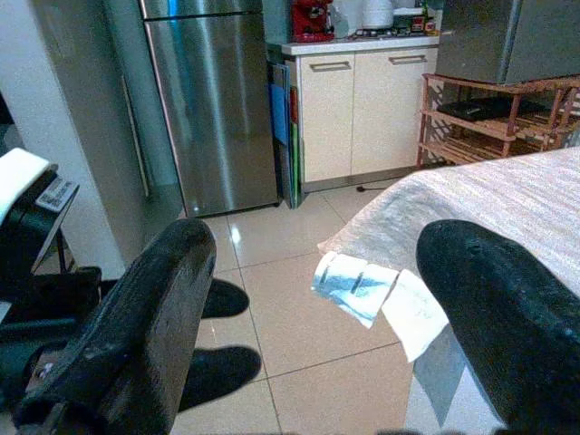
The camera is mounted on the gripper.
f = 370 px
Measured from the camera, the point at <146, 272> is 72 millimetres away.
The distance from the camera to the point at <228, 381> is 161 millimetres.
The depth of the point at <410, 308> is 317 millimetres.
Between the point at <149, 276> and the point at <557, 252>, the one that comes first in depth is the point at <149, 276>.
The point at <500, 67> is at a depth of 1213 millimetres.
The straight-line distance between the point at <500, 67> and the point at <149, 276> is 1441 millimetres.
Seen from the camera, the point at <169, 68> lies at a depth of 1320 millimetres.
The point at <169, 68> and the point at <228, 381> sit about 1367 millimetres from each other.
